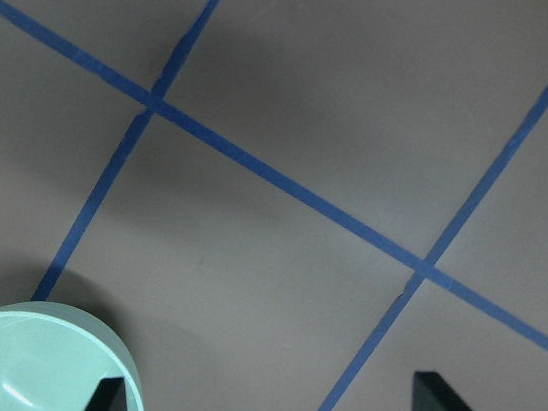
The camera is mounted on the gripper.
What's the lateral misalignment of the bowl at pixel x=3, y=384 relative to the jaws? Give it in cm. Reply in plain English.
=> The lateral offset of the bowl at pixel x=3, y=384 from the gripper fingertips is 18 cm left.
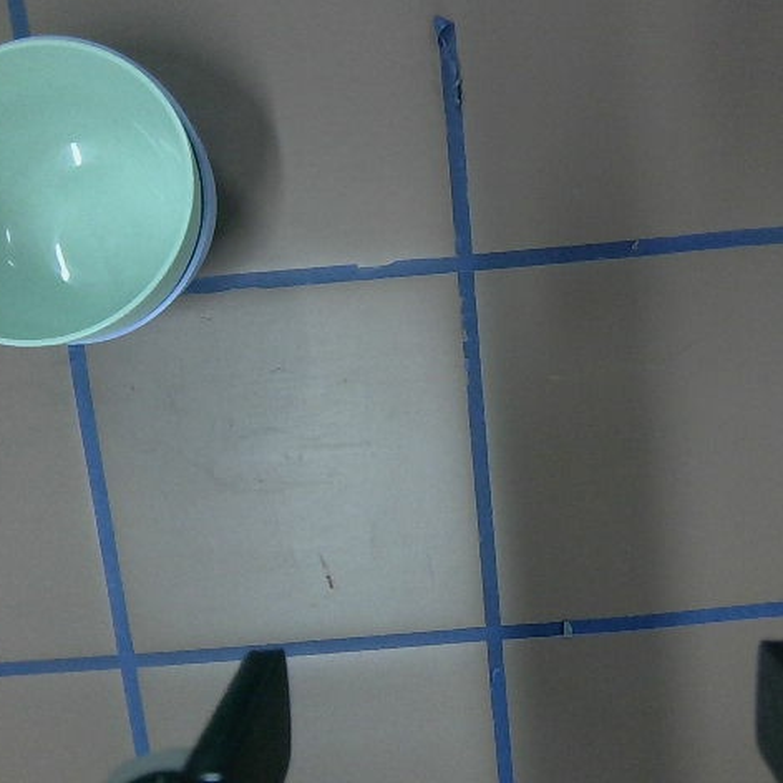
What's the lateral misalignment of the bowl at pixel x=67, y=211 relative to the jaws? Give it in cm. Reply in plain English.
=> The lateral offset of the bowl at pixel x=67, y=211 from the gripper fingertips is 24 cm left.
